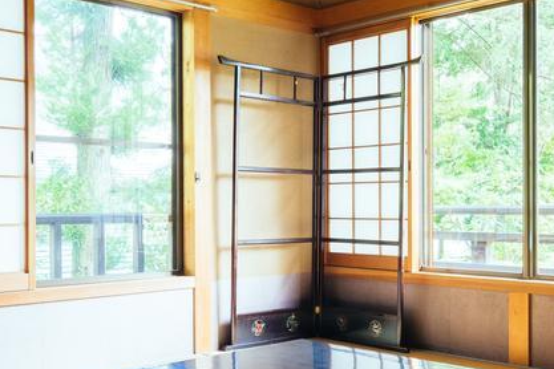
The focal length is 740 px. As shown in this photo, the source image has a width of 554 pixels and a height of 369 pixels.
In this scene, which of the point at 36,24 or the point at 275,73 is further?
the point at 275,73

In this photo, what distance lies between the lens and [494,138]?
20.6ft

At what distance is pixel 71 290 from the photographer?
427 cm

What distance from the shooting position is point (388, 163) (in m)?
5.24

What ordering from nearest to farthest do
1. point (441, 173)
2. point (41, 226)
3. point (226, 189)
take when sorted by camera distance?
1. point (41, 226)
2. point (226, 189)
3. point (441, 173)

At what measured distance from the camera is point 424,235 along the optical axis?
5.11 m

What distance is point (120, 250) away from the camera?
4664mm

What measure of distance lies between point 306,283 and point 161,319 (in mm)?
1300

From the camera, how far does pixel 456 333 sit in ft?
15.7

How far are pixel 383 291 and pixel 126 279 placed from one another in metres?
1.78

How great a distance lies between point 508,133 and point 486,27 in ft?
3.01

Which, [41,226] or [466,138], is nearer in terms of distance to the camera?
[41,226]

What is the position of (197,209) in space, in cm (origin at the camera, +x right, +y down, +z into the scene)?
(-51, 17, 487)

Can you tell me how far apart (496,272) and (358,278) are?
106cm

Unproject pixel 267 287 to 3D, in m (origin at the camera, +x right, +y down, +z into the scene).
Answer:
(-0.06, 0.74, 5.29)

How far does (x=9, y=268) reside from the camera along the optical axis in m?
4.11

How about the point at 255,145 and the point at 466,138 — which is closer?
the point at 255,145

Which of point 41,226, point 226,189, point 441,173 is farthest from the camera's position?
point 441,173

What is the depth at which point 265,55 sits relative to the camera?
5.38m

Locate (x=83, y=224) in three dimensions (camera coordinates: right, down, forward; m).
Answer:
(-1.15, 0.25, 4.50)

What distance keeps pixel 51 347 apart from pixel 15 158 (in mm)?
1060

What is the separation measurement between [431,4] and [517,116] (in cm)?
170

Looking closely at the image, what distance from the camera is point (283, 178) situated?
5468 millimetres
